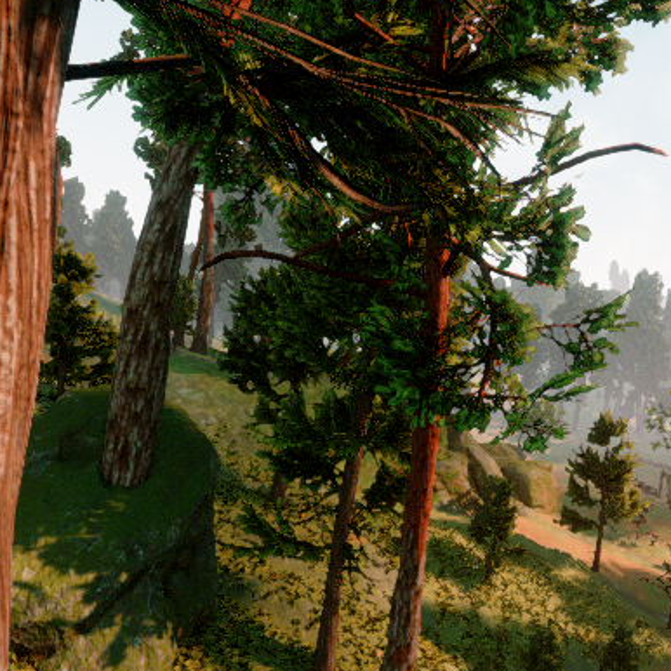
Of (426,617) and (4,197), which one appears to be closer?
(4,197)

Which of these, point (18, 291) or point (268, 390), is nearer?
point (18, 291)

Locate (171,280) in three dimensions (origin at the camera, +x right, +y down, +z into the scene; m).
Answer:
(-5.17, -1.61, 19.42)

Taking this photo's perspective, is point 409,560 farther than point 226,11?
No

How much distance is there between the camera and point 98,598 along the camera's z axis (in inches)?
612

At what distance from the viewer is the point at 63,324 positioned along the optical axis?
22.5 metres

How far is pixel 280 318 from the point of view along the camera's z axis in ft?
54.0

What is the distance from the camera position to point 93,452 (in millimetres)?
19634

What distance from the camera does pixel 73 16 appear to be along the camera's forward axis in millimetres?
5592

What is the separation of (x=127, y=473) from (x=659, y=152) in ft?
56.0

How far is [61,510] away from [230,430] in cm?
2176

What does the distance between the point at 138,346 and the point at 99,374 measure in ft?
18.4

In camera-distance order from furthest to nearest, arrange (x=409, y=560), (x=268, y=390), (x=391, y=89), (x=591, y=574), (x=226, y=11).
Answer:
(x=591, y=574)
(x=268, y=390)
(x=226, y=11)
(x=409, y=560)
(x=391, y=89)

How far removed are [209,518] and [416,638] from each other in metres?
10.4

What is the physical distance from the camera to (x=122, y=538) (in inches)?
656

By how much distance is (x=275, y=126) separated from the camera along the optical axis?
726 centimetres

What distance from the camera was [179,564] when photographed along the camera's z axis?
1799 cm

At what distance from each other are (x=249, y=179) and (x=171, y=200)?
17.6 feet

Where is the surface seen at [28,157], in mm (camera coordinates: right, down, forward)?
(-2445, -1397, 5175)

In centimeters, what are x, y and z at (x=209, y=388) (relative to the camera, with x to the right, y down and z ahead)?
(-893, 418, 4228)

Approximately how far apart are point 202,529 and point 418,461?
434 inches

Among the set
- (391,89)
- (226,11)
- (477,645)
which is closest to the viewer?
(391,89)

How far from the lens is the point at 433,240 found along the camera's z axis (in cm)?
1143
